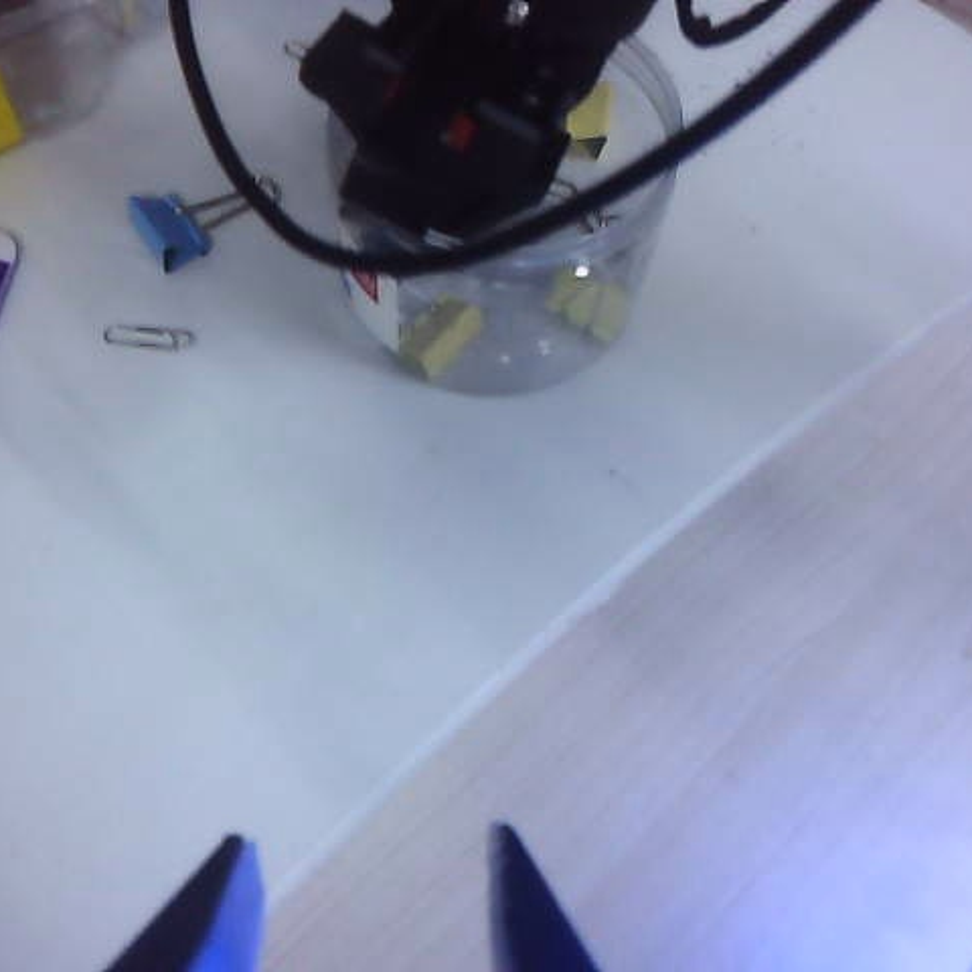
Relative to the gripper, is the paperclip at [134, 335] on the left?
Yes
After going 16 in forward, am I still short of the paperclip at [134, 335]?
No
